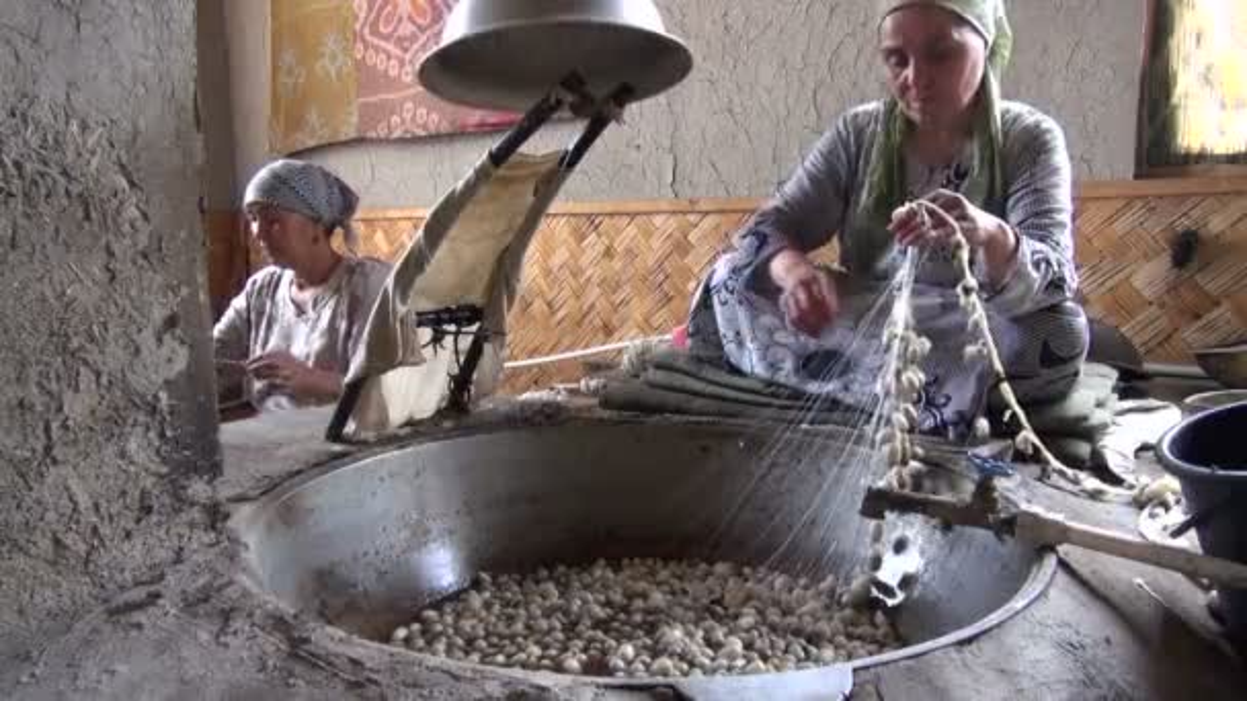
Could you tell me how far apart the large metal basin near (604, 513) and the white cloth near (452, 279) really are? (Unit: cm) 41.1
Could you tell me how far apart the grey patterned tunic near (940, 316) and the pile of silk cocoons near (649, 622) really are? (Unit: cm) 60.5
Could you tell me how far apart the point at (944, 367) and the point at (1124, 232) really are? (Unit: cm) 79.1
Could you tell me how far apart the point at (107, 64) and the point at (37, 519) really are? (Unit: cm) 43.7
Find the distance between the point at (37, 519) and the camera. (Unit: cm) 125.0
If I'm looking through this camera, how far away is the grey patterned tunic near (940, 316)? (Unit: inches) 75.5
